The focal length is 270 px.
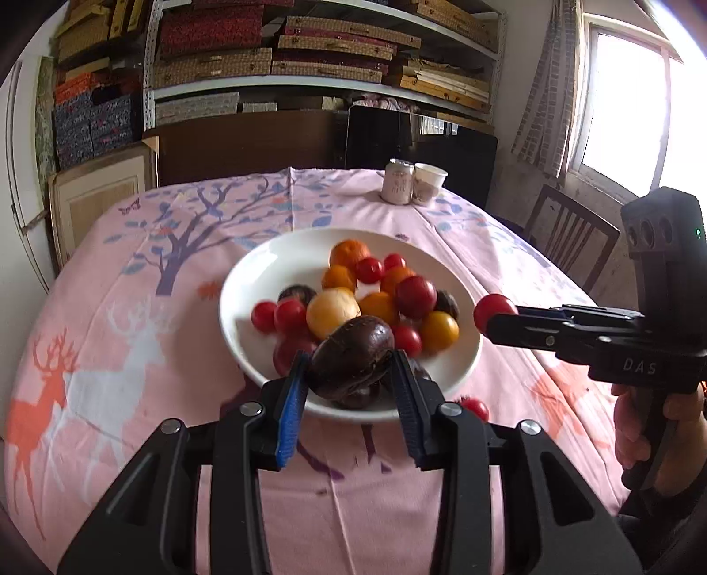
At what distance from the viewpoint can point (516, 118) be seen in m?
1.176

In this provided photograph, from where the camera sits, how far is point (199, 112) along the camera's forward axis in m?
0.876

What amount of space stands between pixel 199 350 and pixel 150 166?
109.7 cm

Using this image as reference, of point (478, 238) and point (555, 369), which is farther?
point (478, 238)

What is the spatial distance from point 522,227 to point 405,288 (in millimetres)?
1550

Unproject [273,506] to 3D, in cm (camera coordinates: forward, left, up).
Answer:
(13.4, 5.1, -14.3)

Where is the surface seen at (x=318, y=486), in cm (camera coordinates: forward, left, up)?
(15.1, 2.2, -13.3)

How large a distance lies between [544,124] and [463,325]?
59.46 inches

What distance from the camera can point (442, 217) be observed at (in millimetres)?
522

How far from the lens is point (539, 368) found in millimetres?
245

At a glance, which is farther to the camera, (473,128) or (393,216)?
(473,128)

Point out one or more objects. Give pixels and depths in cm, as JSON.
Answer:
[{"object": "wooden chair", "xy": [570, 239], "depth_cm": 72.6}, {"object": "paper cup", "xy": [428, 183], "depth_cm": 53.1}, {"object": "dark brown wrinkled fruit", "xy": [353, 356], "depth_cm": 9.8}, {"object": "white bowl", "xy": [248, 283], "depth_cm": 26.6}, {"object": "can", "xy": [397, 181], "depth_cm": 52.5}]

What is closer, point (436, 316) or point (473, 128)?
point (436, 316)

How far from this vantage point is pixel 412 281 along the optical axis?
0.234 m

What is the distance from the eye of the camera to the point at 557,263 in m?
0.786

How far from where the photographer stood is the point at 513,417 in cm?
19.9

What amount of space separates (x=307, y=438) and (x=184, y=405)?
4.12 inches

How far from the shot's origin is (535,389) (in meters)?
0.224
